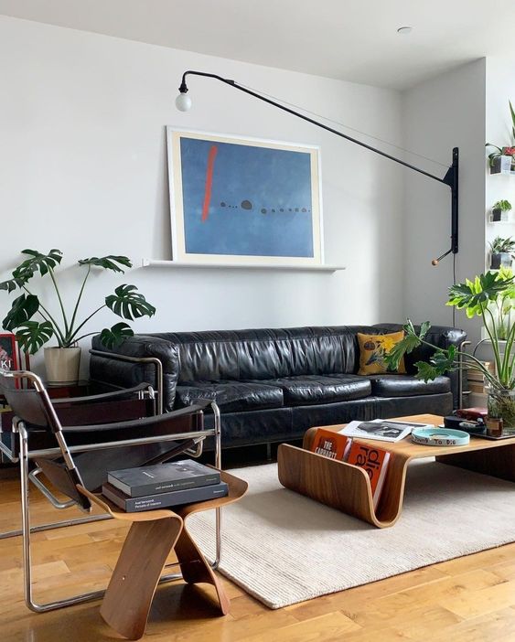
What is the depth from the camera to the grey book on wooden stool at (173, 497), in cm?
206.4
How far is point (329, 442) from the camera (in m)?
3.400
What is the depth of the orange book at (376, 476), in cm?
310.9
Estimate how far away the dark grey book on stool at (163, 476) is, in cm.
211.5
